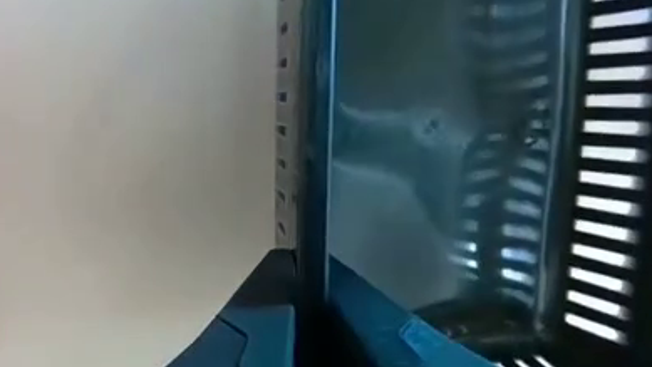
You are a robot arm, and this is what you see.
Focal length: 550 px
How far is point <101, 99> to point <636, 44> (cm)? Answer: approx. 15 cm
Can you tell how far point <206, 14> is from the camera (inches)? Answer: approx. 6 in
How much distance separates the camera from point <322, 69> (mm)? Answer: approx. 82 mm
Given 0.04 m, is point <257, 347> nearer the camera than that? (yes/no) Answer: no
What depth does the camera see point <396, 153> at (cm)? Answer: approx. 17 cm
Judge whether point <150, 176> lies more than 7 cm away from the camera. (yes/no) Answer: yes
